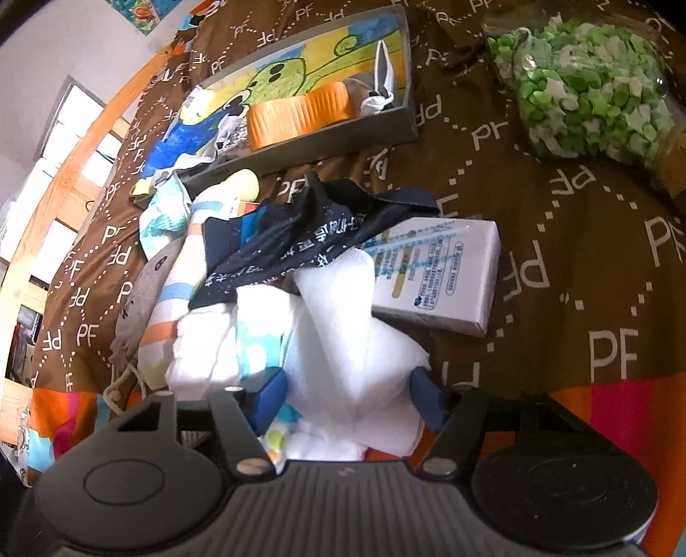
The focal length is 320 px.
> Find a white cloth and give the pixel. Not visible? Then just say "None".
(338, 343)
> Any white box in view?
yep
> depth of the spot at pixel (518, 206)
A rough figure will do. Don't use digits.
one hundred fifty-six millimetres
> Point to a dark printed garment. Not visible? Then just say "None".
(300, 240)
